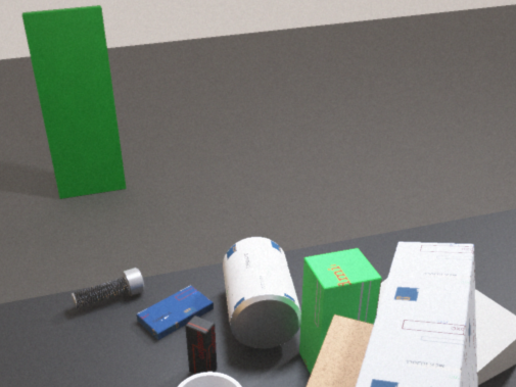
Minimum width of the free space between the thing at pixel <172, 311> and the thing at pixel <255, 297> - 0.8 inches
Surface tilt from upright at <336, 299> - 0°
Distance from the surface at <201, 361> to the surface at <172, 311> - 3.8 inches
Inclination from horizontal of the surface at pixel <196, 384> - 90°
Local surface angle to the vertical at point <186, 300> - 90°
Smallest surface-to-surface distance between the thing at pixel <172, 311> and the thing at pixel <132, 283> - 1.2 inches
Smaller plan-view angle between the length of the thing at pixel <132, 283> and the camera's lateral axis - 31°
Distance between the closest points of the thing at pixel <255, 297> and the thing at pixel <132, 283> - 3.8 inches
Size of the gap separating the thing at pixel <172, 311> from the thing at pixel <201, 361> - 2.0 inches
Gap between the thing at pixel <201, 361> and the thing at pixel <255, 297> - 1.1 inches
